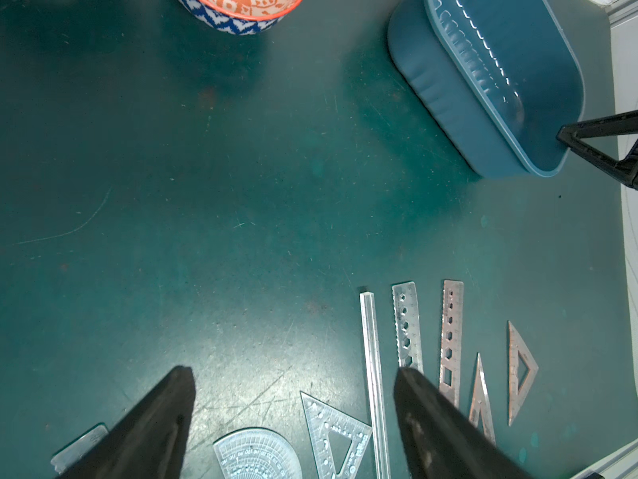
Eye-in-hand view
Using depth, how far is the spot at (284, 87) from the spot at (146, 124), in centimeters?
Roughly 11.9cm.
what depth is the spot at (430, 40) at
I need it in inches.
It's roughly 10.0in from the lens.
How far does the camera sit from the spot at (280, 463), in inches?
It's roughly 8.9in from the lens.
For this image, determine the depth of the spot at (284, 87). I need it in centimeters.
Roughly 23.7cm from the viewpoint.
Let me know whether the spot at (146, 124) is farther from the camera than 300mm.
no
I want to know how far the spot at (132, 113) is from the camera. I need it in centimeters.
I'd estimate 18.2cm.
